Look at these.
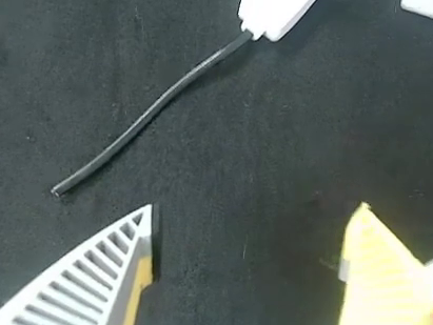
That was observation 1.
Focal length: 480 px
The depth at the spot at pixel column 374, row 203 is 23.6 cm.
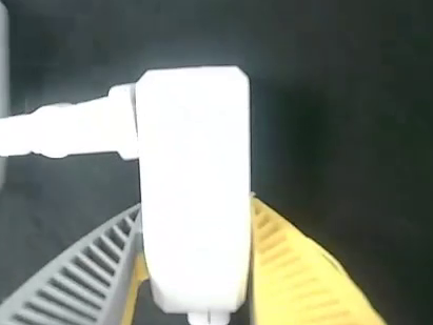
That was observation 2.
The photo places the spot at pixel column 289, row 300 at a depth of 9.2 cm.
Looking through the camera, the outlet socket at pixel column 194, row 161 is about 9.0 cm away.
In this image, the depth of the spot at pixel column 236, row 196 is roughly 9.2 cm.
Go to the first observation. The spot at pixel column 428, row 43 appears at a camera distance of 26.0 cm.
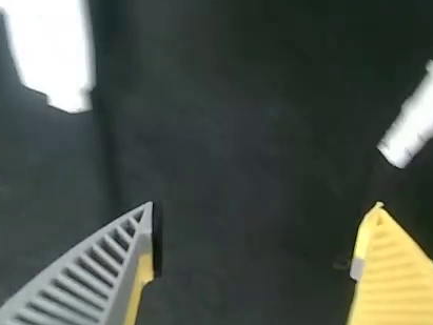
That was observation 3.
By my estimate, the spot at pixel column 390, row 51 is 18.1 cm from the camera.
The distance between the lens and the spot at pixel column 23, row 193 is 19.0 cm.
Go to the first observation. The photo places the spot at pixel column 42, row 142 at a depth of 22.9 cm.
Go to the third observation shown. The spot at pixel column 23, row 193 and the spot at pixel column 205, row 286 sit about 8.4 cm from each other.
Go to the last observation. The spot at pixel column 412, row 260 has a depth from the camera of 10.8 cm.
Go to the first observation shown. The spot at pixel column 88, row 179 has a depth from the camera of 22.7 cm.
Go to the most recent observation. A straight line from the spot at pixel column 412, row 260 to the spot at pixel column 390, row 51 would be 9.8 cm long.
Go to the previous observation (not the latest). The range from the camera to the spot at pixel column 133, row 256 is 10.6 cm.
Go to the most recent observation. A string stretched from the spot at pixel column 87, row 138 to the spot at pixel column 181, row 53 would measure 5.0 cm.
